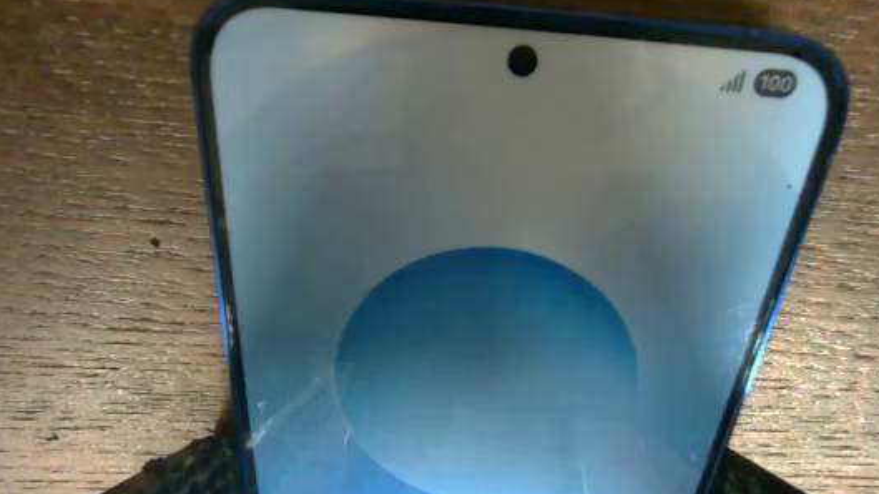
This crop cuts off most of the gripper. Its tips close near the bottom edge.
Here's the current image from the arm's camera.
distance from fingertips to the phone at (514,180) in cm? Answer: ~5.5 centimetres.
